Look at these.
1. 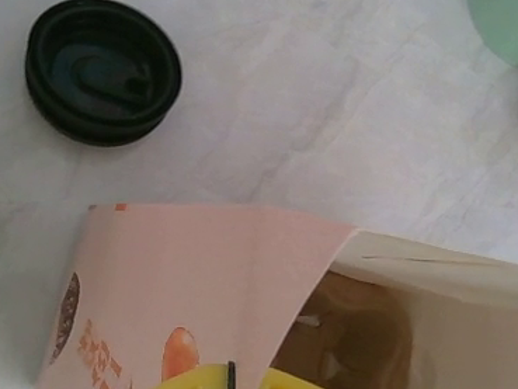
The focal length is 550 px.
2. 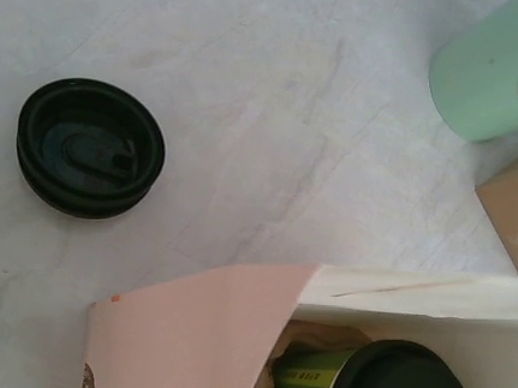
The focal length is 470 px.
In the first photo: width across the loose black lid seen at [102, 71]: 3.5 in.
